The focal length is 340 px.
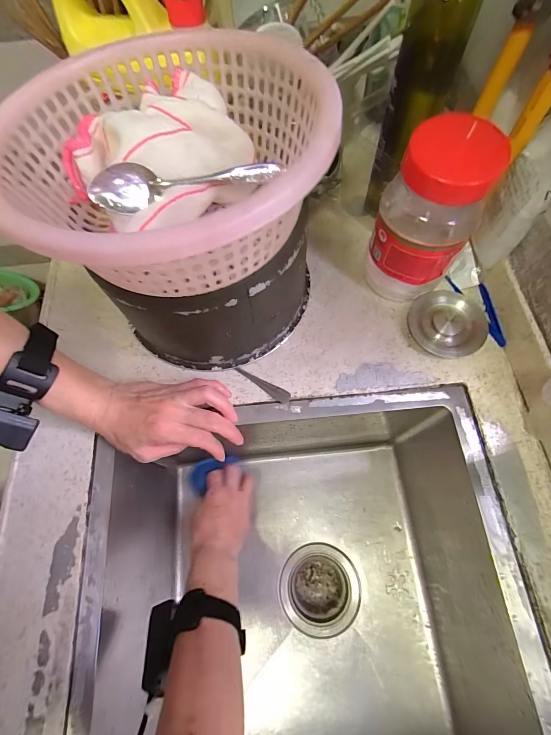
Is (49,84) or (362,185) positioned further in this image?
(362,185)

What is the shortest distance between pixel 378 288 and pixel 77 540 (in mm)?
418

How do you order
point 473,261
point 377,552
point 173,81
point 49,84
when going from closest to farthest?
point 49,84 < point 173,81 < point 473,261 < point 377,552

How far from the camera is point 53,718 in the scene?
276 mm

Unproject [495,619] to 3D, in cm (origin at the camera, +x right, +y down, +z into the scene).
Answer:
(20.7, 23.7, 31.6)

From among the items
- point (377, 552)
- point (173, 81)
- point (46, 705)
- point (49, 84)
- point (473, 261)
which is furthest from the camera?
point (377, 552)

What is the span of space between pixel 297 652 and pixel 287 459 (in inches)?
9.66

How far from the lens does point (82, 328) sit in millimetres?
407

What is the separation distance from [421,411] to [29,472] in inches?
16.41

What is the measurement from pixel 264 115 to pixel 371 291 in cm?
22.2

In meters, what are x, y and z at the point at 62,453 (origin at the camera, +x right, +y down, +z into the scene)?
(-0.223, 0.090, 0.353)

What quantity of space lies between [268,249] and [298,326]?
0.19 metres

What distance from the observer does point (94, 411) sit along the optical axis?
317 millimetres

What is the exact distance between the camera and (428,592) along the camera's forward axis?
445mm

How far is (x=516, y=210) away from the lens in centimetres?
30.2

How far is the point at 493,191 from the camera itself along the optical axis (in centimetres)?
32.8

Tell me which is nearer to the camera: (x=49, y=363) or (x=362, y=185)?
(x=49, y=363)

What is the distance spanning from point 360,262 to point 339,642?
0.50 metres

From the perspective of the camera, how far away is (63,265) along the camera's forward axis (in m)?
0.44

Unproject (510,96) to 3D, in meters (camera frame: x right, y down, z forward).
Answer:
(0.223, -0.257, 0.319)

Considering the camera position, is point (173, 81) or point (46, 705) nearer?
point (173, 81)

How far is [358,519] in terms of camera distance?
49.1 cm

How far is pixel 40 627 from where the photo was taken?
0.30 m
